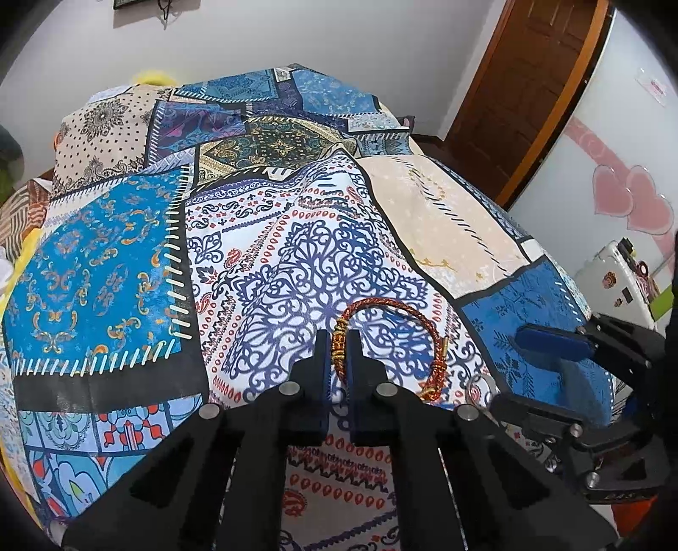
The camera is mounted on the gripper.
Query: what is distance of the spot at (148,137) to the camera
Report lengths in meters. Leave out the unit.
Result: 0.333
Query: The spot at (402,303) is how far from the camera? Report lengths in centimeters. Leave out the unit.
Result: 14.5
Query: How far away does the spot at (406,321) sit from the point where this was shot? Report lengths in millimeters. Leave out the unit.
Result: 140
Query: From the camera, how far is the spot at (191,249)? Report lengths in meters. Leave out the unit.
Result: 0.178
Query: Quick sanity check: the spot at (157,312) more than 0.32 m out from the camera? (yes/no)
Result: no
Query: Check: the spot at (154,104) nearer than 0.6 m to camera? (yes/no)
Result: yes
